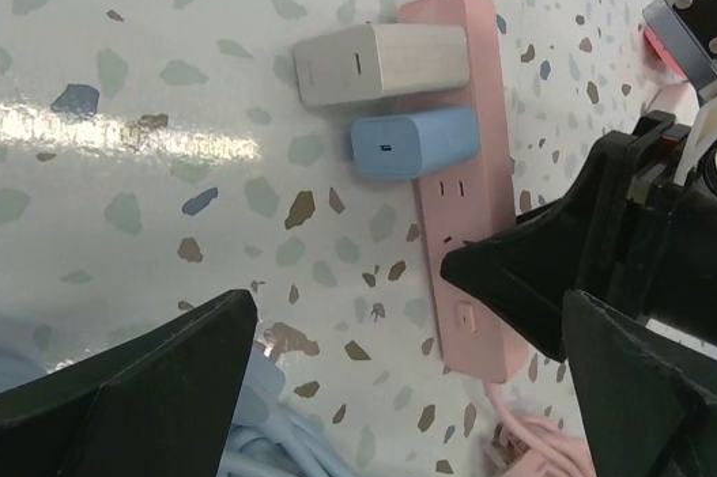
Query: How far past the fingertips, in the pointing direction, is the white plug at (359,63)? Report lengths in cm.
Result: ~10.0 cm
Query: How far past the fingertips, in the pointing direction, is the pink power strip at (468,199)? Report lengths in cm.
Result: ~10.0 cm
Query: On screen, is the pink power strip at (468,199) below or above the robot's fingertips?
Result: above
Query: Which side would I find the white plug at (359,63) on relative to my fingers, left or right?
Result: left
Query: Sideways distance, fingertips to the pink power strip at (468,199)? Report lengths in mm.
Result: right 25 mm
